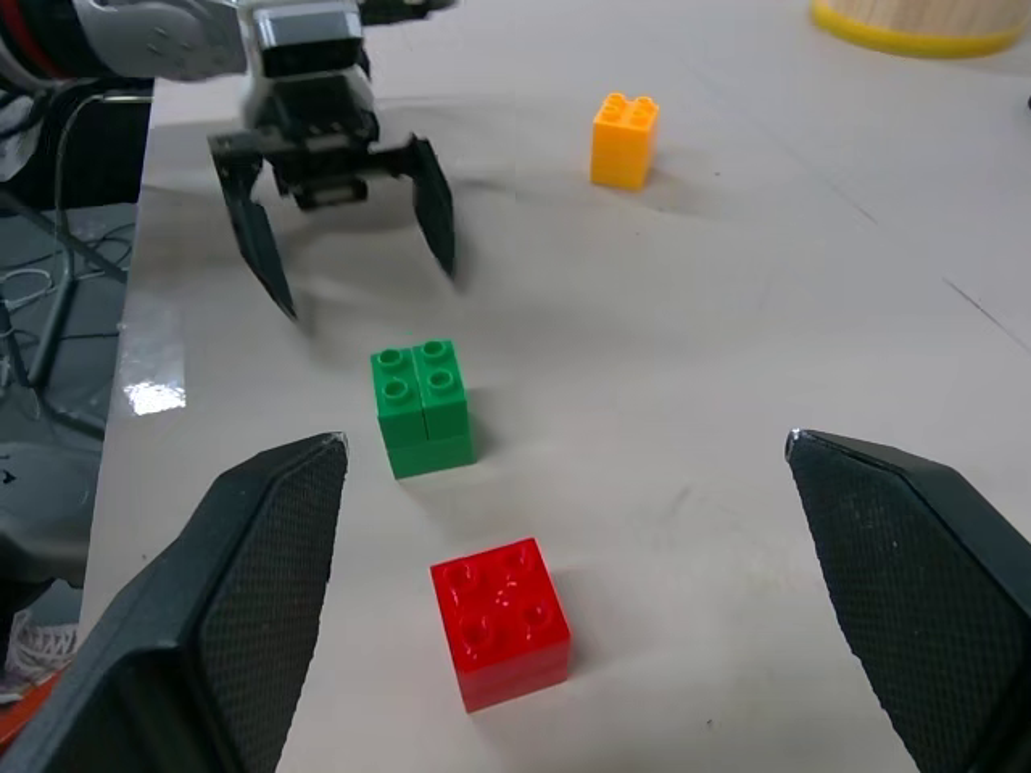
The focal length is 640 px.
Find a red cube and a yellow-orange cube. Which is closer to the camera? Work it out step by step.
Red cube: pixel (506, 628), depth ≈ 16.3 cm
Yellow-orange cube: pixel (624, 124), depth ≈ 33.8 cm
Depths: 16.3 < 33.8
Closer to the camera: red cube
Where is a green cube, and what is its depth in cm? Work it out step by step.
Location: (442, 390)
Edges: (434, 340), (450, 437)
Apparent size = √((450 − 434)² + (437 − 340)²) = 98 px
True size ≈ 3.5 cm
Distance = focal length × true size / apparent size = 640 × 3.5 / 98 = 22.9 cm
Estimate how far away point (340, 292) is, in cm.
30.7
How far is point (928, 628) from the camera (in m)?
0.07
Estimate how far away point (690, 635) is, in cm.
19.4
